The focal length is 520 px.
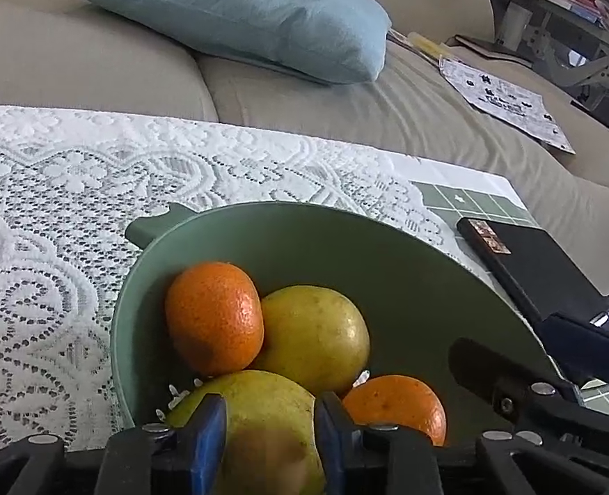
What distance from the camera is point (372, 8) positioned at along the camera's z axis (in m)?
0.799

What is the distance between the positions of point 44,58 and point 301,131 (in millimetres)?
310

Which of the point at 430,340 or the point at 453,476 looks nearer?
the point at 453,476

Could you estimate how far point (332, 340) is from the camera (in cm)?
22.5

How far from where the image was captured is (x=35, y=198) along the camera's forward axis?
0.320m

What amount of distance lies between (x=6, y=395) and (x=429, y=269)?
0.719 ft

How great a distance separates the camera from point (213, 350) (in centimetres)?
19.6

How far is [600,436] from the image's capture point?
0.109 metres

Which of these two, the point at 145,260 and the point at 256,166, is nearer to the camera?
the point at 145,260

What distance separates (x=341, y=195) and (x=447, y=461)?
380 millimetres

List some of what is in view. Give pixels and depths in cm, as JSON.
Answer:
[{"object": "larger yellow-green fruit", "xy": [252, 409], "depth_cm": 17.8}, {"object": "green bowl", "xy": [406, 263], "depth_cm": 27.0}, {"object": "blurred small brown fruit", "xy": [270, 454], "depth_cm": 16.8}, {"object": "yellow fruit", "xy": [317, 336], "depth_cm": 22.3}]

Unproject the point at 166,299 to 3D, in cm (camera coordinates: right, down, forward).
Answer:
(-5.5, 2.0, 20.2)

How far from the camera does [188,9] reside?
0.624 meters

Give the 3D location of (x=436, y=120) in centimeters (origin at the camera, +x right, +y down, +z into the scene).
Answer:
(20.4, -19.6, 76.8)

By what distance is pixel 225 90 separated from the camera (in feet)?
2.079

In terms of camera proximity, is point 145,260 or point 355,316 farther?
point 355,316

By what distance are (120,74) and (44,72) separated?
0.088 metres

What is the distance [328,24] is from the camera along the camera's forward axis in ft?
2.070
